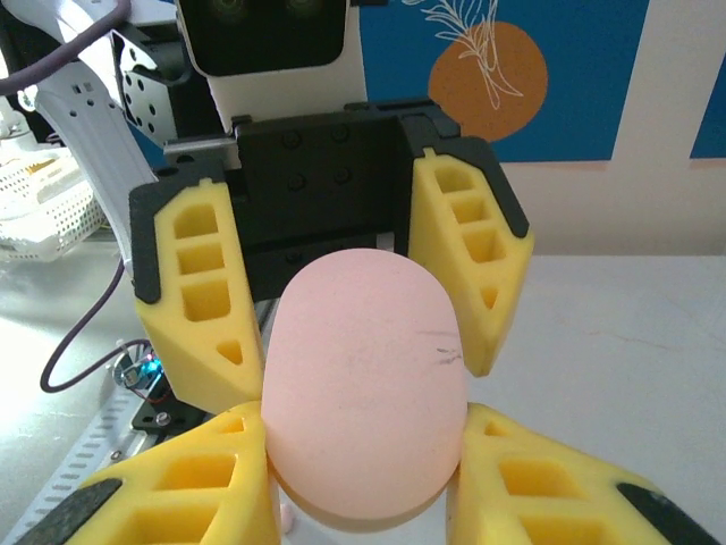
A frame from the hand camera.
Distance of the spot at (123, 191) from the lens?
0.400 meters.
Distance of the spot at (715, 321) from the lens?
0.537 meters.
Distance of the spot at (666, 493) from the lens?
0.366 meters.
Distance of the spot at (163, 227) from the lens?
0.114 meters.
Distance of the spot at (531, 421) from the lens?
0.432 meters.
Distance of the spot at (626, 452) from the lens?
0.398 meters.
